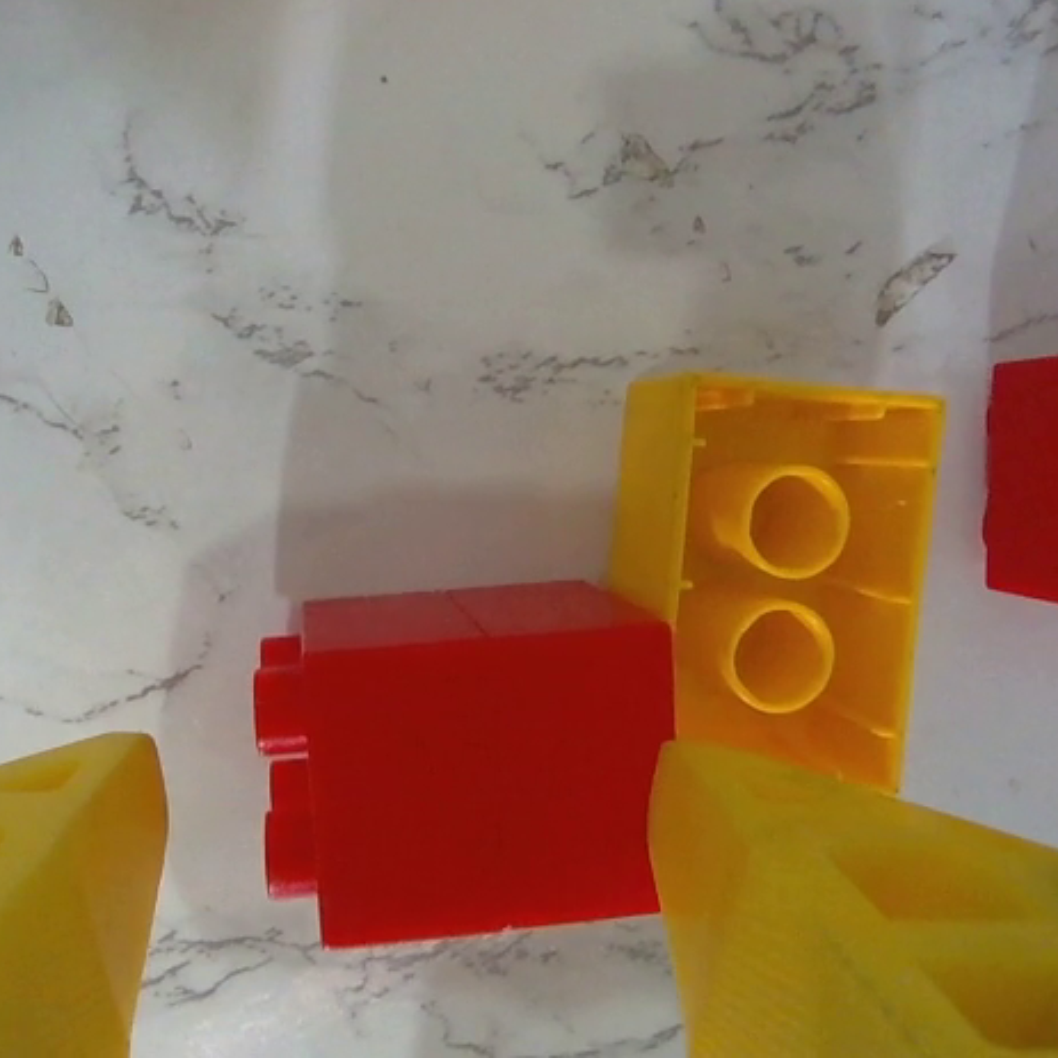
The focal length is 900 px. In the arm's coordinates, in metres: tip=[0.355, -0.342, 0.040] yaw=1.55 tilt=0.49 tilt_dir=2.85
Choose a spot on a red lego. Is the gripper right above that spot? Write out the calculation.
Red lego: pixel (476, 732)
Spot straight below the gripper: (408, 784)
Gap right in the picture ≈ 0.007 m
Gap up in the picture ≈ 0.006 m
Picture right, in the arm's axes = (cos(yaw), sin(yaw)) = (cos(1.55), sin(1.55)) = (0.021, 1.000)
Picture up, in the arm's axes = (-sin(yaw), cos(yaw)) = (-1.000, 0.021)
Move = gap right × picture right + gap up × picture up = 0.007 × (0.021, 1.000) + 0.006 × (-1.000, 0.021) = (-0.006, 0.007) m
Goal = tip + move = (0.355, -0.342) + (-0.006, 0.007) = (0.349, -0.335) m
Length of the move = √((-0.006)² + 0.007²) = 0.009 m
Lined up (within 0.02 m)? 0.009 < 0.02, so yes
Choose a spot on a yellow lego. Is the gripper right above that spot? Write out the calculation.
Yellow lego: pixel (775, 499)
Spot straight below the gripper: (408, 784)
Gap right in the picture ≈ 0.049 m
Gap up in the picture ≈ 0.029 m
Picture right, in the arm's axes = (cos(yaw), sin(yaw)) = (cos(1.55), sin(1.55)) = (0.021, 1.000)
Picture up, in the arm's axes = (-sin(yaw), cos(yaw)) = (-1.000, 0.021)
Move = gap right × picture right + gap up × picture up = 0.049 × (0.021, 1.000) + 0.029 × (-1.000, 0.021) = (-0.028, 0.050) m
Goal = tip + move = (0.355, -0.342) + (-0.028, 0.050) = (0.327, -0.292) m
Length of the move = √((-0.028)² + 0.050²) = 0.057 m
Lined up (within 0.02 m)? 0.057 ≥ 0.02, so no
